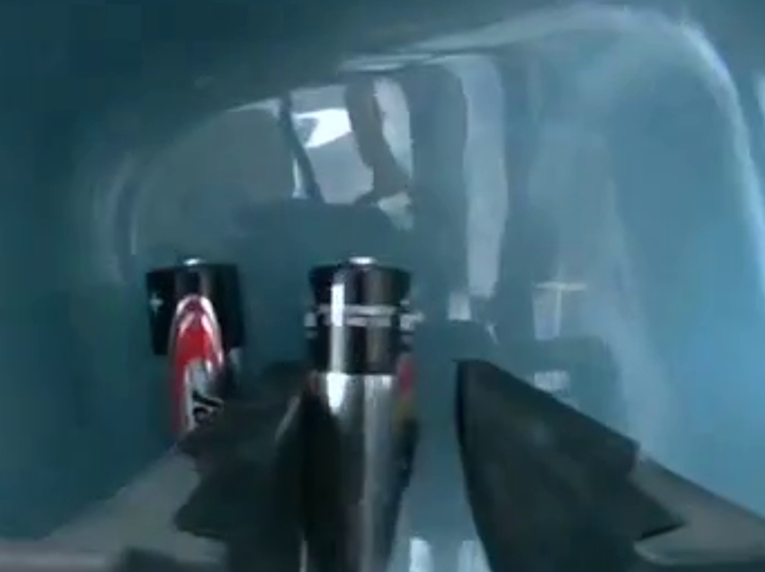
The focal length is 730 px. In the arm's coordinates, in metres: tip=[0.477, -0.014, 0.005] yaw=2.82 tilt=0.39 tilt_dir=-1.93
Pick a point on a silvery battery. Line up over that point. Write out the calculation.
Silvery battery: pixel (356, 418)
Going straight down, the gripper lands at: (391, 395)
Gap right in the picture ≈ -0.006 m
Gap up in the picture ≈ 0.000 m
Picture right, in the arm's axes = (cos(yaw), sin(yaw)) = (cos(2.82), sin(2.82)) = (-0.949, 0.316)
Picture up, in the arm's axes = (-sin(yaw), cos(yaw)) = (-0.316, -0.949)
Move = gap right × picture right + gap up × picture up = -0.006 × (-0.949, 0.316) + 0.000 × (-0.316, -0.949) = (0.006, -0.002) m
Target = tip + move = (0.477, -0.014) + (0.006, -0.002) = (0.483, -0.016) m
Length of the move = √(0.006² + (-0.002)²) = 0.006 m
Lined up already (within 0.02 m)? 0.006 < 0.02, so yes
